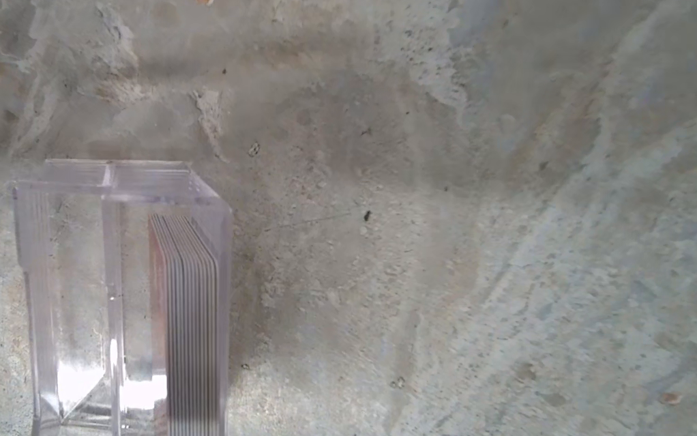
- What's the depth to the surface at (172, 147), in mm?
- 159 millimetres
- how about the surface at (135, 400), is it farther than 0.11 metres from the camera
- yes
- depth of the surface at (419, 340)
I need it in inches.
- 7.2 inches
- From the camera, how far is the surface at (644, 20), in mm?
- 170 millimetres
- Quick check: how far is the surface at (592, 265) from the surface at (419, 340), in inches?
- 2.3 inches
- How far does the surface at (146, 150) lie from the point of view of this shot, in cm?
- 15.8 centimetres
